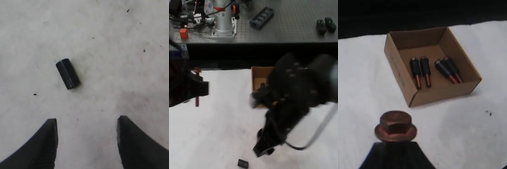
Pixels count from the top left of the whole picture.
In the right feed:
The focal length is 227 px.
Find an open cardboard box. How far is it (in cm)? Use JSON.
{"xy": [399, 70], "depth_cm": 42.6}
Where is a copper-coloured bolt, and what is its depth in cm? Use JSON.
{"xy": [396, 127], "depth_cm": 10.1}
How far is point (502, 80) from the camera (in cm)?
51.1
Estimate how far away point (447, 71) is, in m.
0.472
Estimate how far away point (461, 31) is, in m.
0.578
